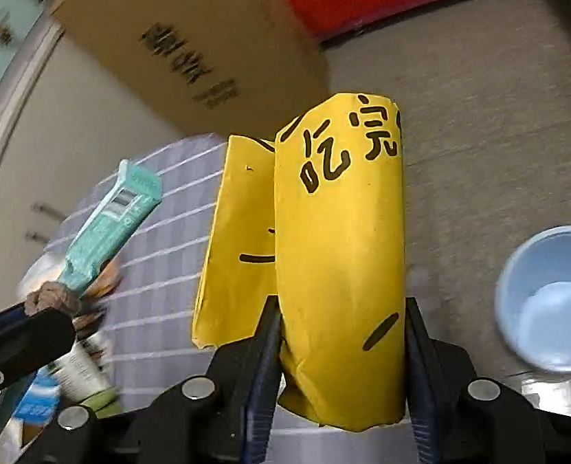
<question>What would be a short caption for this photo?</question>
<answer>Gripper holding a yellow packet</answer>
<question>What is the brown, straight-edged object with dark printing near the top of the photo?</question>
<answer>It looks like a cardboard box.</answer>
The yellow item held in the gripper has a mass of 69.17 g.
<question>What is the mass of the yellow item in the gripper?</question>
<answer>The yellow item has a mass of 69.17 g.</answer>
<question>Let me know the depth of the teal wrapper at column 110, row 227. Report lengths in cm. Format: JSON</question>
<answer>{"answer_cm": 16.9}</answer>
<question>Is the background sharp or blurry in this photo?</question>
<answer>Blurry</answer>
